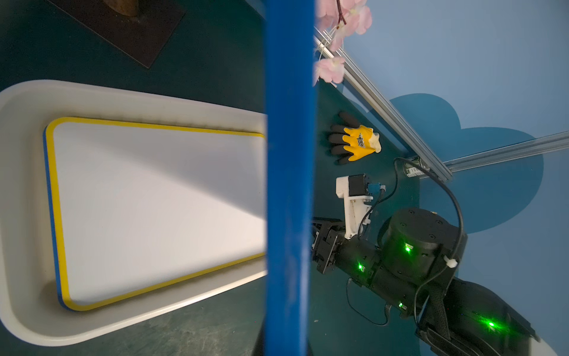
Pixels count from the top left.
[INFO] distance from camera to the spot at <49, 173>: 185 millimetres
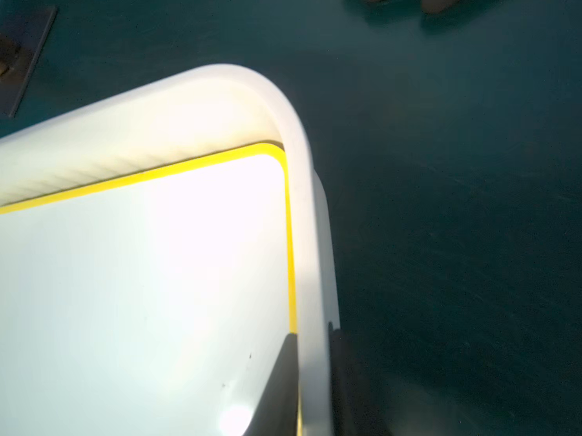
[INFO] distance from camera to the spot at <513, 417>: 109 millimetres
